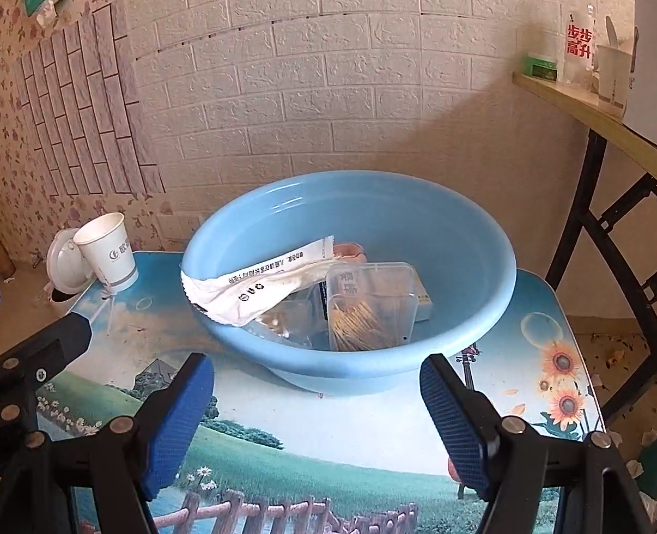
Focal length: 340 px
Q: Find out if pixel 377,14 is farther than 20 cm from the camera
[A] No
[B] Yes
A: B
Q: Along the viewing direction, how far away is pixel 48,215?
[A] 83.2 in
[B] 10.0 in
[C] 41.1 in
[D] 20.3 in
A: C
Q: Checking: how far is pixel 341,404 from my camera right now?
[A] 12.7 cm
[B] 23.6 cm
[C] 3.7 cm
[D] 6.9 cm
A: B
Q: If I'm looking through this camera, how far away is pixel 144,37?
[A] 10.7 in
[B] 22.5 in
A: B
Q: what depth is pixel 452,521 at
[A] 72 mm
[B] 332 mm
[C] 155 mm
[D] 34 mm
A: C
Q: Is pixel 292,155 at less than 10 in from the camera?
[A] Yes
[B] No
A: B
